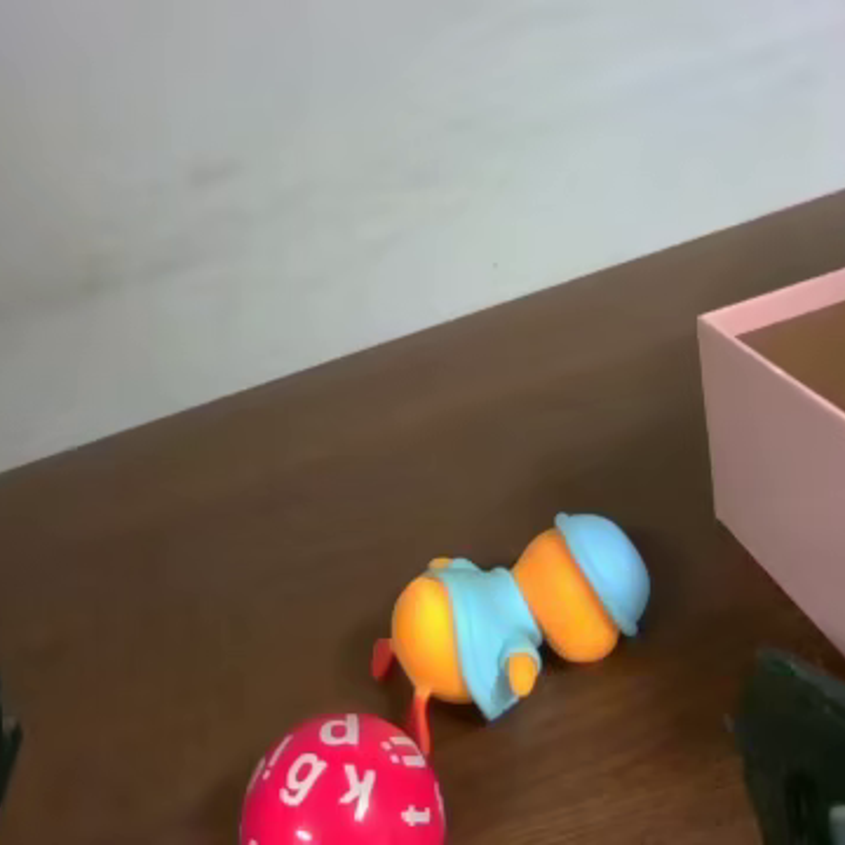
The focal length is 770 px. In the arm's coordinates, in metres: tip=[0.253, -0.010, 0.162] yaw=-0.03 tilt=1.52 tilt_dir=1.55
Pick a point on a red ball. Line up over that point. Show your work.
Red ball: pixel (343, 789)
Where the gripper would land: below the picture
Offset right in the picture ~ -0.043 m
Offset up in the picture ~ 0.070 m
Picture right, in the arm's axes = (cos(yaw), sin(yaw)) = (cos(-0.03), sin(-0.03)) = (1.000, -0.030)
Picture up, in the arm's axes = (-sin(yaw), cos(yaw)) = (0.030, 1.000)
Move = offset right * picture right + offset up * picture up = -0.043 * (1.000, -0.030) + 0.070 * (0.030, 1.000) = (-0.041, 0.071) m
Target = tip + move = (0.253, -0.010) + (-0.041, 0.071) = (0.212, 0.061) m
Distance to move = sqrt((-0.041)**2 + 0.071**2) = 0.082 m
Already lined up (within 0.02 m)? 0.082 >= 0.02, so no
